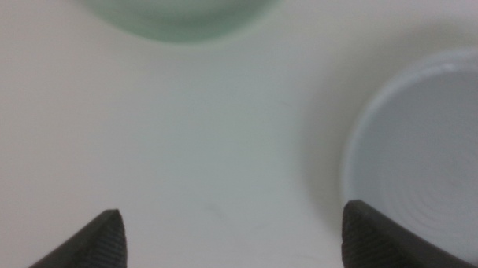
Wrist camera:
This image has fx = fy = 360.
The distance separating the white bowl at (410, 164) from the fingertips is 0.203 m.
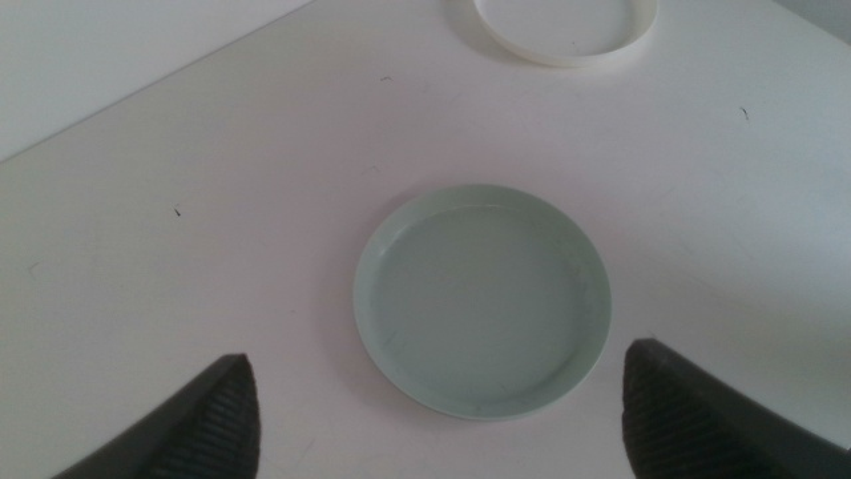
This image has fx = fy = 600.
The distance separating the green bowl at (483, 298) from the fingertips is 0.349 m.
